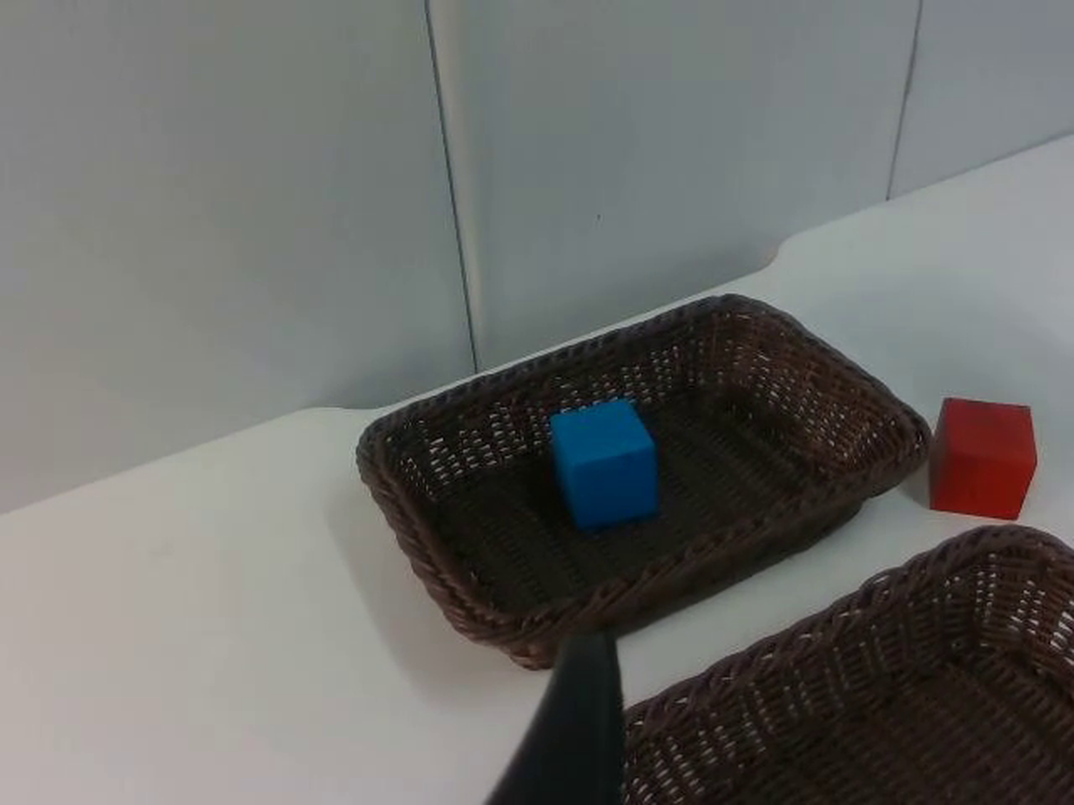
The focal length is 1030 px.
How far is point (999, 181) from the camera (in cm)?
91.6
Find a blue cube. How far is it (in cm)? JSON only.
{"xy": [603, 462], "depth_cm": 56.9}
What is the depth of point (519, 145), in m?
0.69
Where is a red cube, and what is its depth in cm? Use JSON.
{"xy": [984, 458], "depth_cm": 58.8}
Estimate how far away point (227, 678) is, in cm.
55.9
